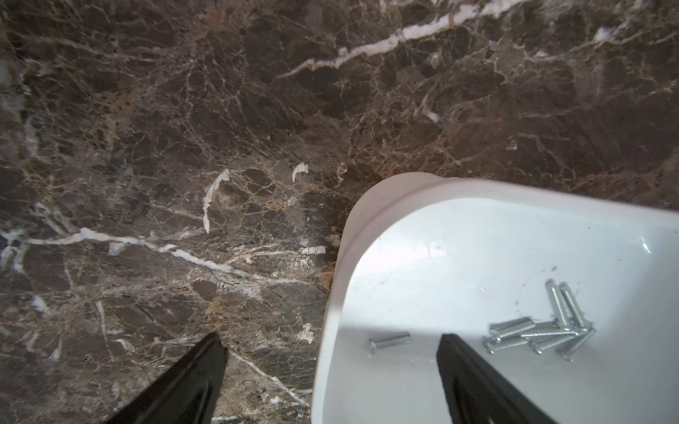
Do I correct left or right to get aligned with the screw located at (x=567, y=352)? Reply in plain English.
Relative to the gripper, the screw located at (x=567, y=352) is on the right.
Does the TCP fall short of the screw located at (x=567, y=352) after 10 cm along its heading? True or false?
false
